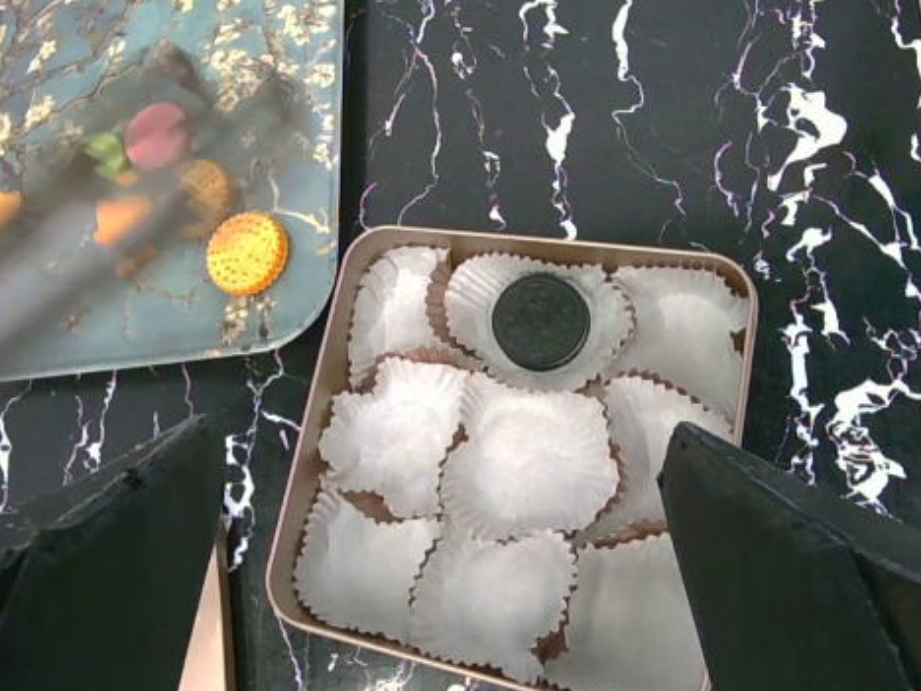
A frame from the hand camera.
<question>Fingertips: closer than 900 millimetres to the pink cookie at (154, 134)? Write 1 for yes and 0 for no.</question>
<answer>1</answer>
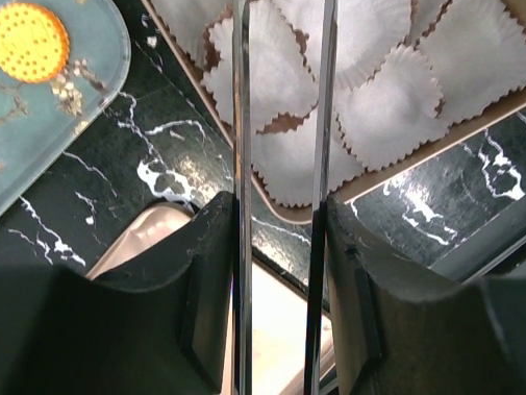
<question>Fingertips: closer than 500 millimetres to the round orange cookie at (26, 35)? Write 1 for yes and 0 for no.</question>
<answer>1</answer>
